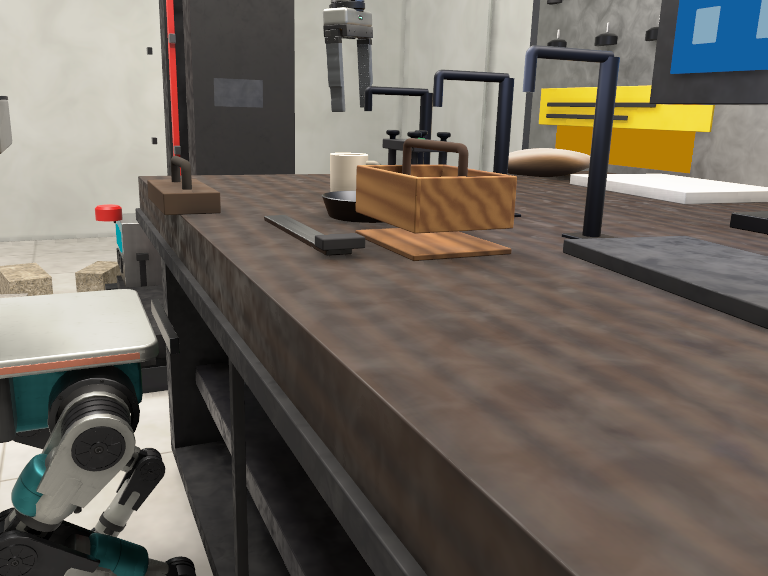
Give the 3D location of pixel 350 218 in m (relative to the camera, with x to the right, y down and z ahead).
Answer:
(-0.052, -0.109, 1.069)

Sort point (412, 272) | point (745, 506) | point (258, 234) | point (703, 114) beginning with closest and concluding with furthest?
point (745, 506)
point (412, 272)
point (258, 234)
point (703, 114)

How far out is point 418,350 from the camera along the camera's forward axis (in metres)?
0.51

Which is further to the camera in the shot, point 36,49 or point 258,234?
point 36,49

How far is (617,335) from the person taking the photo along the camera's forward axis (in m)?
0.55

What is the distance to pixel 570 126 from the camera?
242.3cm

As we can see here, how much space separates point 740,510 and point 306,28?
543.4 centimetres

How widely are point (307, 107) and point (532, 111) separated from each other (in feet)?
10.28

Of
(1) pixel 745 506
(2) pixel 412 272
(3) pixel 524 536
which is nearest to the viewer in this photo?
(3) pixel 524 536

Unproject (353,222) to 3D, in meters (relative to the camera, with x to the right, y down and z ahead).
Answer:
(-0.048, -0.103, 1.074)

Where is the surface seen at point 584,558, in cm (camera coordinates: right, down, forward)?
(8.0, 10.8, 27.2)

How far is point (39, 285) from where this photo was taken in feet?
10.52

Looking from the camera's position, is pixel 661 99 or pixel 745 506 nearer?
pixel 745 506

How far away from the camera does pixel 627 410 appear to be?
0.41 metres

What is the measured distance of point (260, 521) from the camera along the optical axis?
1.47 meters

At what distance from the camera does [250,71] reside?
2456 mm

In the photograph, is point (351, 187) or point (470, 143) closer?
point (351, 187)

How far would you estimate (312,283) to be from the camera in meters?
0.69

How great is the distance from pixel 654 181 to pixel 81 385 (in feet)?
4.37

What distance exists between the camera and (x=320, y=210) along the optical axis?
1.19 metres

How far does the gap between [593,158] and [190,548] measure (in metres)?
1.19

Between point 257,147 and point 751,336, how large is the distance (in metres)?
2.19

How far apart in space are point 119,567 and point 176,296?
0.79 m
